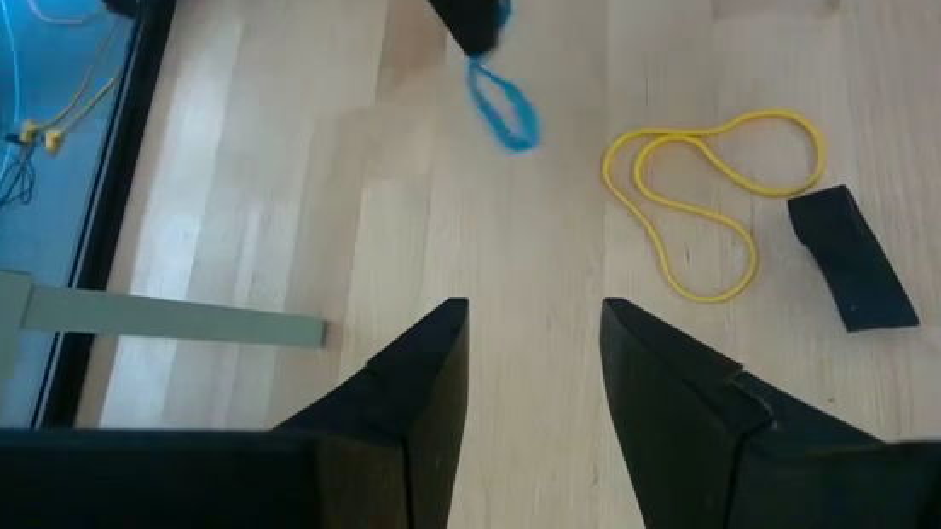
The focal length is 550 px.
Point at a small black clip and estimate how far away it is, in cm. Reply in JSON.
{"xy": [854, 256], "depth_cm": 17.9}
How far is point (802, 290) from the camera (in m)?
0.20
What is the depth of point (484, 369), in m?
0.25
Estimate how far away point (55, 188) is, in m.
0.47
